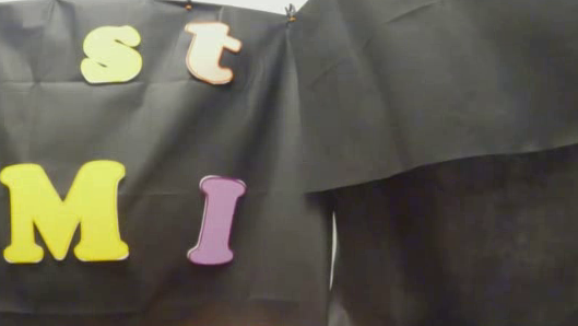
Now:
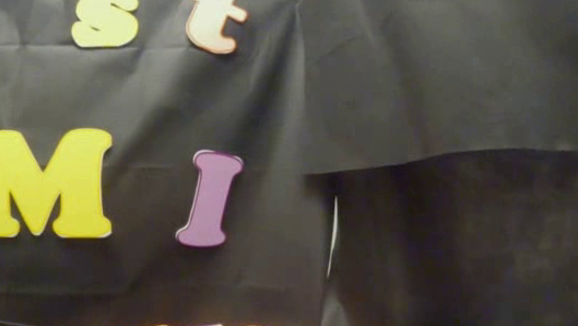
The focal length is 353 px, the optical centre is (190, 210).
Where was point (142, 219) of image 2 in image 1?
[156, 241]
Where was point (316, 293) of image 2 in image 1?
[320, 303]
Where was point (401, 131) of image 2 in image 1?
[386, 148]
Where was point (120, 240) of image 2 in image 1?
[137, 261]
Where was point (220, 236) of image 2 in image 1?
[228, 254]
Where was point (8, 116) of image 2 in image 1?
[27, 150]
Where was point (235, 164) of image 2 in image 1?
[238, 187]
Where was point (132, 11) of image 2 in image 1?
[135, 47]
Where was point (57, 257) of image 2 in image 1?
[79, 279]
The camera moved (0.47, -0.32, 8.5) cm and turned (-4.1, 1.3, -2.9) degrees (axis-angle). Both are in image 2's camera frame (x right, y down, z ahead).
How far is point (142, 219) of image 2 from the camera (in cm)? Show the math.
Same point in image 1: (156, 241)
Lens distortion: small
With the camera's turn undone = (156, 241) rotated by (4.1, -1.3, 2.9) degrees = (147, 214)
Shift in x = 147 - 142 = 5 px, too small to triangulate
Depth ≈ 91.2 cm
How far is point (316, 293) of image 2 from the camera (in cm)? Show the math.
Same point in image 1: (320, 303)
Lens distortion: too large to triangulate
Depth ≈ 90.9 cm
